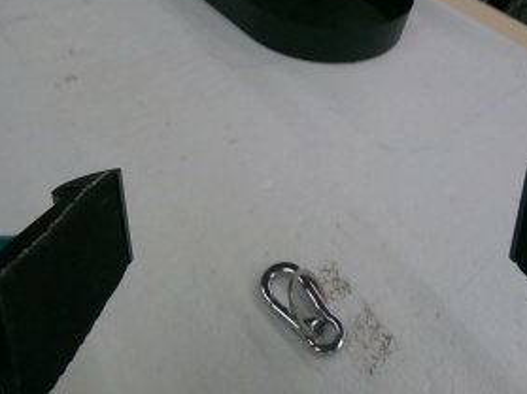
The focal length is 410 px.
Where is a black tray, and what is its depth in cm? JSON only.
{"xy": [322, 8], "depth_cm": 37.5}
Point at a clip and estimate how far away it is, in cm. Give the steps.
Position in the image: (306, 315)
Opposite edges: (270, 267), (341, 342)
Size in pixels = √((341 - 270)² + (342 - 267)²) = 103 px
Real size ≈ 4.8 cm
Distance from the camera = focal length · real size / size in pixels = 410 · 4.8 / 103 = 19.1 cm
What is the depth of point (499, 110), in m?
0.301
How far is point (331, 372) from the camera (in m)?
0.175
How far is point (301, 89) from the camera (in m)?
0.298
